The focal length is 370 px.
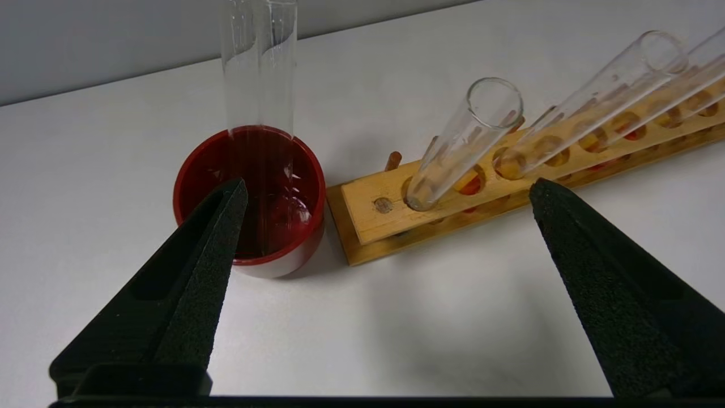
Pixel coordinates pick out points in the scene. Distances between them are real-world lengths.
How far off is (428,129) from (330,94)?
0.094 meters

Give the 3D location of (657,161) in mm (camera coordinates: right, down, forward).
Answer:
(273, -36, 330)

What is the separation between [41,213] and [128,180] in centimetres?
6.8

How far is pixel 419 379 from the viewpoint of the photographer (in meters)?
0.258

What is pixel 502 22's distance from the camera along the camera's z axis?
0.374 m

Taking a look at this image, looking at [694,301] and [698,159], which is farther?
[698,159]

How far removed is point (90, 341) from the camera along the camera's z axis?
0.066 metres

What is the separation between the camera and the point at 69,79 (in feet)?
1.021

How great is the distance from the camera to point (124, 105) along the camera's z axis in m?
0.320

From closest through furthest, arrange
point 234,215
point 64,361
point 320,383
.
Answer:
point 64,361 → point 234,215 → point 320,383

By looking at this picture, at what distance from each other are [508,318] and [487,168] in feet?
0.422

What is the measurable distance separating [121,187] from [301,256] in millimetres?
178

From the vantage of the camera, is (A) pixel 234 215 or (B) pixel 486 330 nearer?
(A) pixel 234 215

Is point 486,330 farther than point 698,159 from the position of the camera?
No

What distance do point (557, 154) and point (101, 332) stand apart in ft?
0.791

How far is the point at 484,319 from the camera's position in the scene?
27.4cm

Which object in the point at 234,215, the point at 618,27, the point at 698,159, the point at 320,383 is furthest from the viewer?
the point at 618,27

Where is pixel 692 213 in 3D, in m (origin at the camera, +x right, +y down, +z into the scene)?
(0.290, 0.010, 0.314)

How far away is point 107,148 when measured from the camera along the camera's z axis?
30.6 cm

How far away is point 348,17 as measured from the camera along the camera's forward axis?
0.350 m

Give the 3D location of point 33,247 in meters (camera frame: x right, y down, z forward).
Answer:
(-0.249, 0.036, 0.277)

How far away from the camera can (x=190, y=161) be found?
0.673 ft

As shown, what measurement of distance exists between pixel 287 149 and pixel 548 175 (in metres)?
0.158
